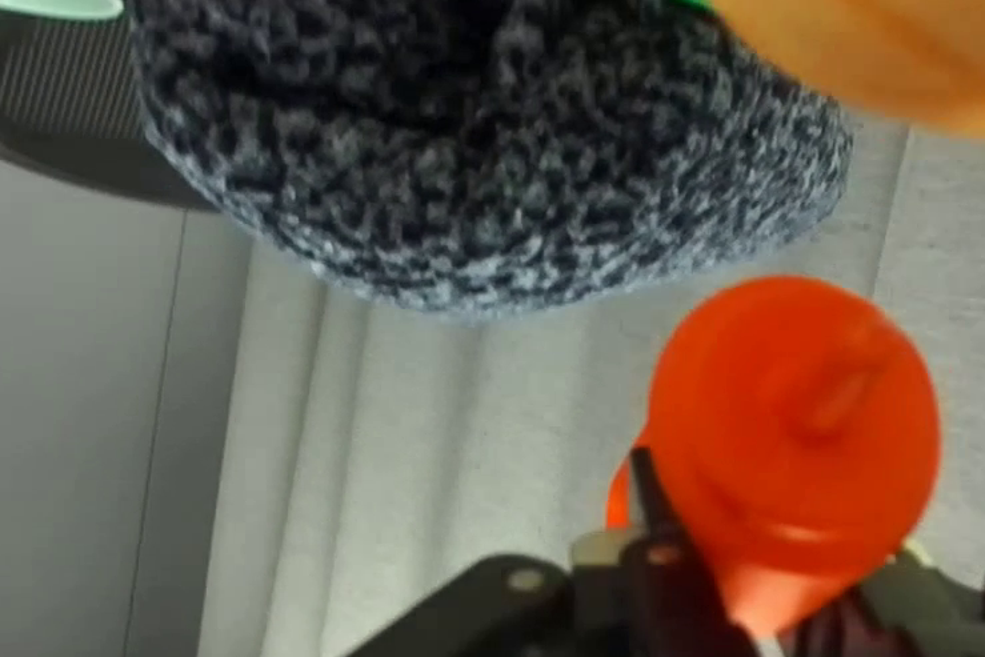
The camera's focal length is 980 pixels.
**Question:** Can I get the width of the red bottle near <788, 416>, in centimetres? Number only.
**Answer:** 3.5

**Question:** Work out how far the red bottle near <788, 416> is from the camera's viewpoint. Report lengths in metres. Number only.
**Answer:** 0.118

